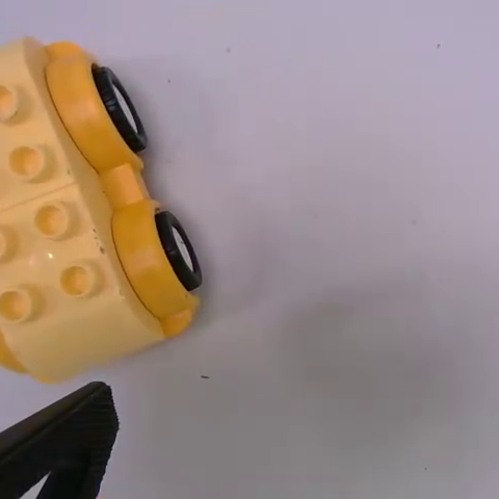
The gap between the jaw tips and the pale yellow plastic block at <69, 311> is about 0.065 m.
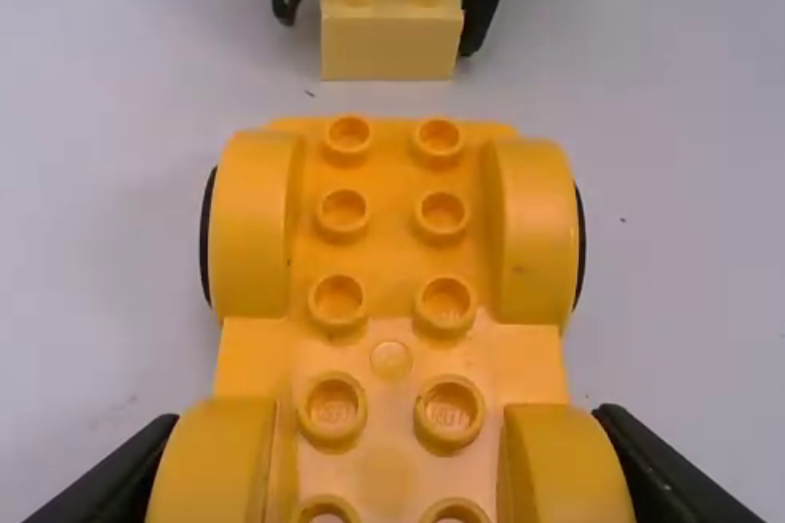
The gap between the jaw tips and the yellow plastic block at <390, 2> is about 0.093 m.
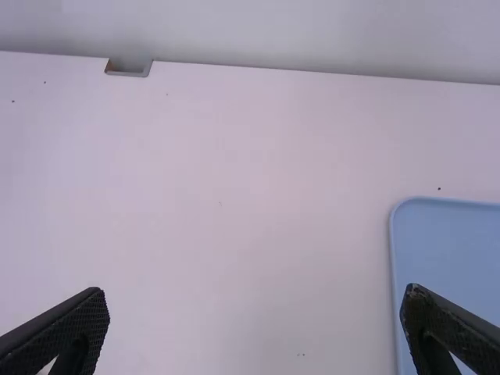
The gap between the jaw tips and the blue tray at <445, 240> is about 0.308 m.
